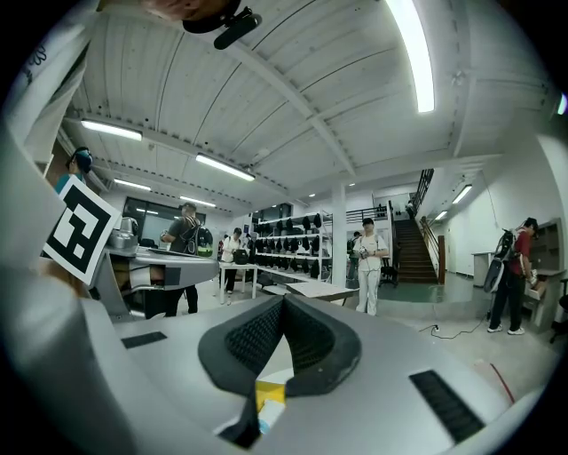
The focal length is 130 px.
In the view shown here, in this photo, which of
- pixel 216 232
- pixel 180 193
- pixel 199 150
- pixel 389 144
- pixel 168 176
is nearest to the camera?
pixel 389 144

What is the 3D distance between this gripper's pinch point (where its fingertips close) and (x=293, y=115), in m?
2.105

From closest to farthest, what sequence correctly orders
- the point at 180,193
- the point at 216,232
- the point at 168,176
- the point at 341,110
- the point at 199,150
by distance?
the point at 341,110 → the point at 199,150 → the point at 168,176 → the point at 180,193 → the point at 216,232

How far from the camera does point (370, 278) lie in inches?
68.72

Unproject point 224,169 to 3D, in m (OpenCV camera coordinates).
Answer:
(-1.088, -1.075, 2.190)

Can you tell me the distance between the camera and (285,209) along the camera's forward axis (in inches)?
229.18

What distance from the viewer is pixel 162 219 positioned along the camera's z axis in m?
4.185

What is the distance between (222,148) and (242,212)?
3.069 meters

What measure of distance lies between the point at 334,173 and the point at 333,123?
52.35 inches

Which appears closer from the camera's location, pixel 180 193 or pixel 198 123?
pixel 198 123

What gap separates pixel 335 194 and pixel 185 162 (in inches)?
135.78

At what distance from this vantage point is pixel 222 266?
225.6 cm

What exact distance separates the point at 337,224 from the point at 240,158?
2.381 metres

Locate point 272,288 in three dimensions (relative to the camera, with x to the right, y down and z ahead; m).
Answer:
(-0.320, 1.465, 3.113)

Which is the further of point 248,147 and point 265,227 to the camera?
point 265,227

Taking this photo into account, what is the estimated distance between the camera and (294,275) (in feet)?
8.337

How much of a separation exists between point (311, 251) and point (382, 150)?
2276mm

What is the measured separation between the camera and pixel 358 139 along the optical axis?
1750mm

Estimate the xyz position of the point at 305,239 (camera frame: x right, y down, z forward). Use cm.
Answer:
(38.5, 20.2, 246.0)

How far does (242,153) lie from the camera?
230.4 centimetres

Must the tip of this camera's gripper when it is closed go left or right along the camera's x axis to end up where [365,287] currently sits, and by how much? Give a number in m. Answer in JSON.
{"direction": "right", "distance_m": 1.265}

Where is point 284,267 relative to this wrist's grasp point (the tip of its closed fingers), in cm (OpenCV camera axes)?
(-0.6, 80.3, 273.7)

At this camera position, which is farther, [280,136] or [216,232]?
[216,232]

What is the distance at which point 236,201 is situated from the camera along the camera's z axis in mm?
4594

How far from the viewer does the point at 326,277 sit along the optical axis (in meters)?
2.395

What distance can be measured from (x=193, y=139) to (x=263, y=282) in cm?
343.0

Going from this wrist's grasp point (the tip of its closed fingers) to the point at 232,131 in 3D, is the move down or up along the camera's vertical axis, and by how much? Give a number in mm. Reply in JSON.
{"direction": "up", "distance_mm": 1600}
